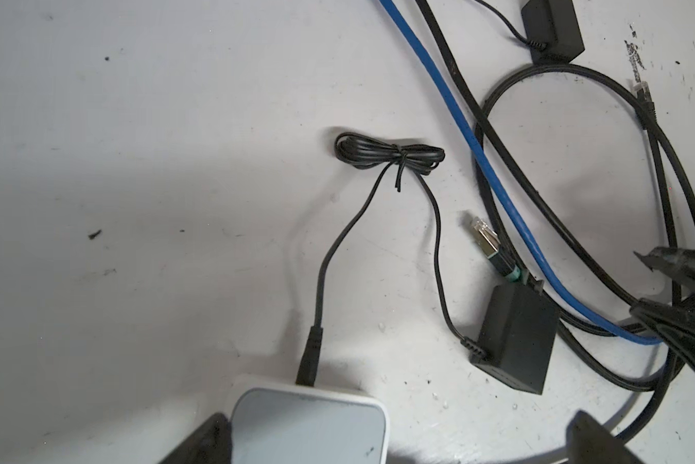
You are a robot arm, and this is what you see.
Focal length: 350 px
- The gripper needs to line up with the plug @ column 552, row 29; what side-to-side move does that take?
A: right by 12.5 cm
B: left by 12.5 cm
- A
- The gripper needs to line up with the black power adapter @ column 518, row 332; what side-to-side move does that take?
A: left by 6.9 cm
B: right by 6.9 cm
- B
- To get the plug @ column 552, row 29 straight ahead of the gripper, up or down in its camera view?
A: down
B: up
- B
